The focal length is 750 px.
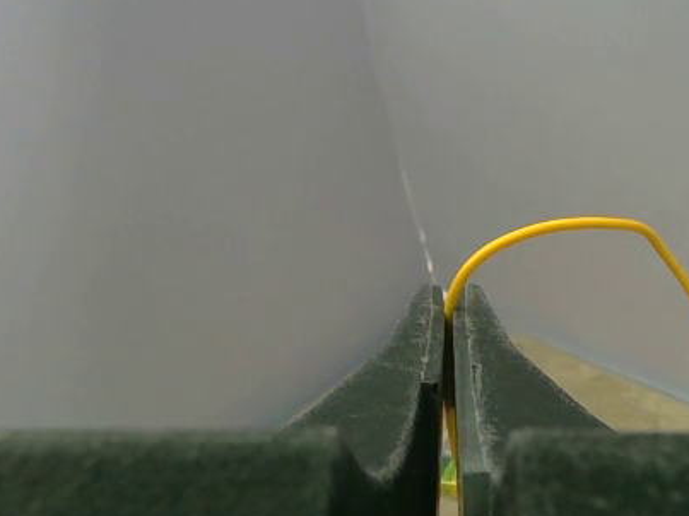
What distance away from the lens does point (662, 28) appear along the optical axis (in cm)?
57.7

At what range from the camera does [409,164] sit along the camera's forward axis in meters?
1.007

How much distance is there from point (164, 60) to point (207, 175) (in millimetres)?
134

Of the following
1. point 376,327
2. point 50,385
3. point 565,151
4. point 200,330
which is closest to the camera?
point 565,151

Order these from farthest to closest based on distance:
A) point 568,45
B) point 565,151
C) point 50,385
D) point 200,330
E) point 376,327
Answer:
point 376,327
point 200,330
point 50,385
point 565,151
point 568,45

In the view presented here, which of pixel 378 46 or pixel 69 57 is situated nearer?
pixel 69 57

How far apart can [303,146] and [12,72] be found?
327 millimetres

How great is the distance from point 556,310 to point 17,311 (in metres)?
0.595

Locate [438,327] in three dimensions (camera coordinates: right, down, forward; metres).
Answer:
(0.015, 0.011, 0.119)

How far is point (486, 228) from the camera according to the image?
936 mm

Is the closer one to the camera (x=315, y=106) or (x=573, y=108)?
(x=573, y=108)

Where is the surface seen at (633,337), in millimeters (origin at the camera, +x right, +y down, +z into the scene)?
(329, 91, 812)

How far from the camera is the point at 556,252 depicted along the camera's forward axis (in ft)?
2.776

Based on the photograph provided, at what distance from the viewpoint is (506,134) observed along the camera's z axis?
0.809 metres

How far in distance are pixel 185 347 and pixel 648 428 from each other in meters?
0.536

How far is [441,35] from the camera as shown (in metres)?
0.812

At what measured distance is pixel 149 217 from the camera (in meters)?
0.847

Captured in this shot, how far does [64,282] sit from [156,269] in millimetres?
96

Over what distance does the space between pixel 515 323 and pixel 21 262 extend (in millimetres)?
594

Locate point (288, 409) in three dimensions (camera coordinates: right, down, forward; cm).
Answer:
(-7.0, 20.1, 102.3)

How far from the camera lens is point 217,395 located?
95.6 cm

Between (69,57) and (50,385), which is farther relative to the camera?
(50,385)

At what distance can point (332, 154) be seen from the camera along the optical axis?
37.82 inches
